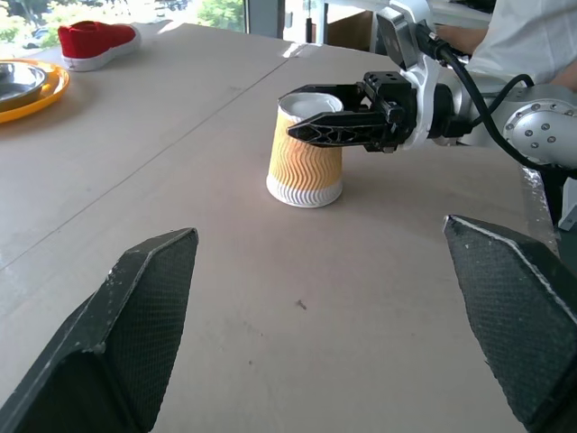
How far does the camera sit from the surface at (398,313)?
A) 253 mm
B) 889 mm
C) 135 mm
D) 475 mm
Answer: A) 253 mm
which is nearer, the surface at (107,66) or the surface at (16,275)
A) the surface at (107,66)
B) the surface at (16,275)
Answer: B) the surface at (16,275)
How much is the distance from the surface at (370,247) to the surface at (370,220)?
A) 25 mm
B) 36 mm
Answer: B) 36 mm
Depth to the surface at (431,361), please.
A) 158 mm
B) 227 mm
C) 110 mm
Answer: B) 227 mm
